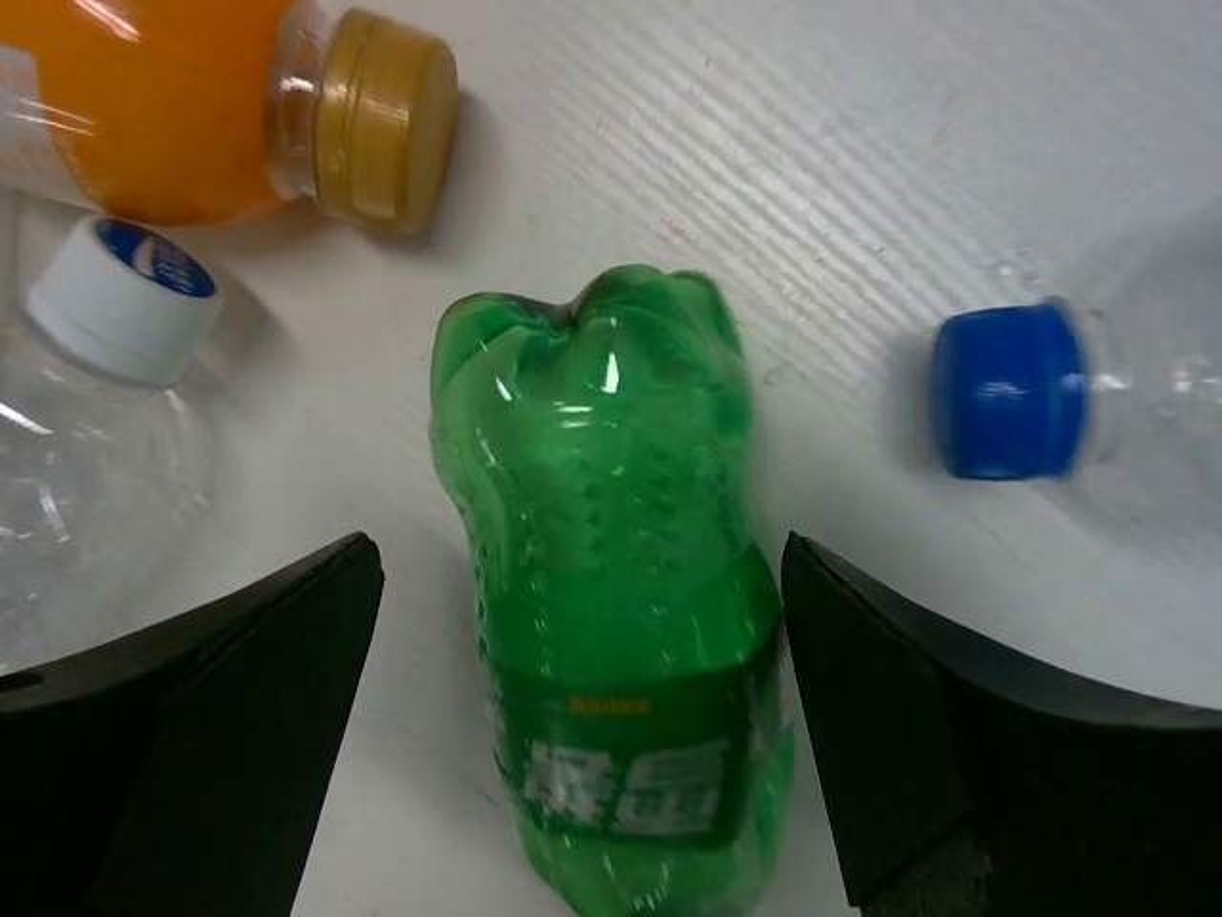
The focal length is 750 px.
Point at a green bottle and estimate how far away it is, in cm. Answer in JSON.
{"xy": [592, 419], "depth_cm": 11.9}
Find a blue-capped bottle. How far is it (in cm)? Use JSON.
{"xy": [104, 447], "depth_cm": 20.1}
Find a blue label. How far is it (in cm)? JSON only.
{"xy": [138, 247], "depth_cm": 15.3}
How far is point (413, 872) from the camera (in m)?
0.201
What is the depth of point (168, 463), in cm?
19.8
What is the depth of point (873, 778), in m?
0.097
